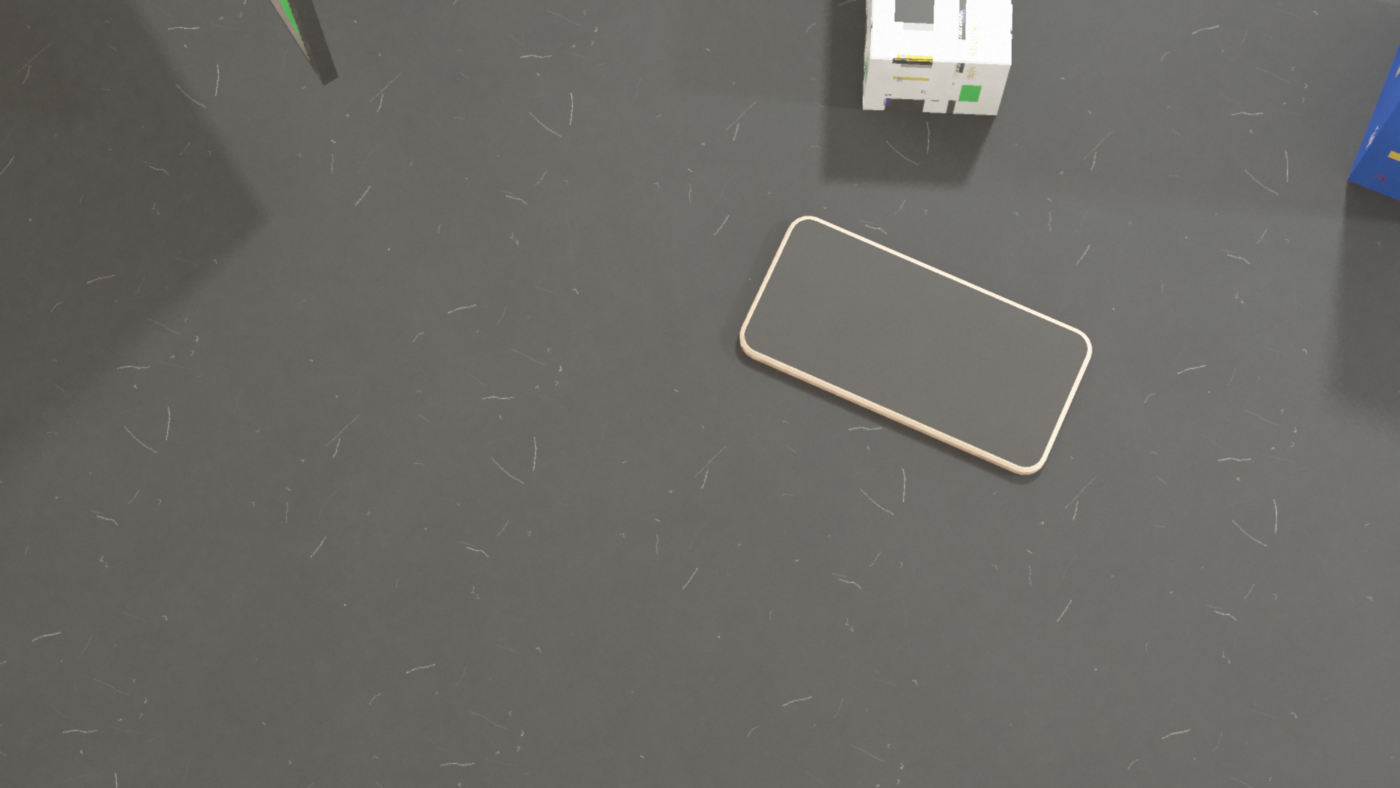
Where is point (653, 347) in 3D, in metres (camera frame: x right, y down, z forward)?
(-0.023, -0.023, 1.330)

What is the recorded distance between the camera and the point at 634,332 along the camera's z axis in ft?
4.37

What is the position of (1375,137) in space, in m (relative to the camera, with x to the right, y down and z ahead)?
(0.320, -0.121, 1.294)

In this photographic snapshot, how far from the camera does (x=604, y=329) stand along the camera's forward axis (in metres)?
1.33

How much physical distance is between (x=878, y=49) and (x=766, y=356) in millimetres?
156

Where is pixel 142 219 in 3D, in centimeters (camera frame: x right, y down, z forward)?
(-27.5, -8.6, 134.8)

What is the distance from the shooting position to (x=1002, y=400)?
131.4 centimetres

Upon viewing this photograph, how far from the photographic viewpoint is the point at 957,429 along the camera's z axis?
131.0cm

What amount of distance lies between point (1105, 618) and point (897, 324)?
172mm

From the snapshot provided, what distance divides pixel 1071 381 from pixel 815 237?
14.3cm

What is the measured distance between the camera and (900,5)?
51.34 inches

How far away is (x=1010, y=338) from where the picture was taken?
132.2 centimetres

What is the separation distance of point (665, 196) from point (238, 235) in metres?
0.21

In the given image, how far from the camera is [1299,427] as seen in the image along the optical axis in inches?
51.90

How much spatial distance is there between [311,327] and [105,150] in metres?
0.14

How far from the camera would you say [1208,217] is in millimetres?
1347

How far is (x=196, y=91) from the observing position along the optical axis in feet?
4.48

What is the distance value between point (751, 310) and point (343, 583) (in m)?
0.24
